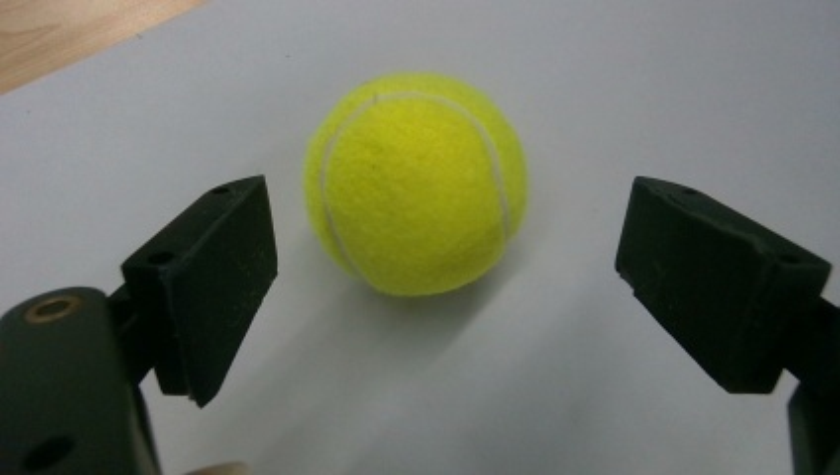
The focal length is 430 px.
open gripper how much for the tennis ball? The breadth of the tennis ball is about 62 mm.
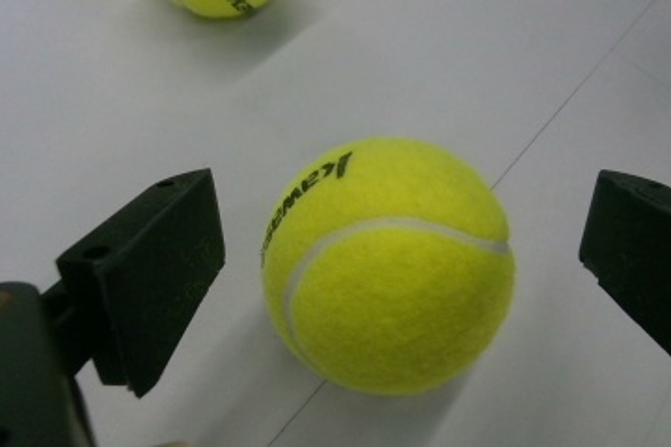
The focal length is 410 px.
open gripper how much for the ball? The breadth of the ball is about 58 mm.
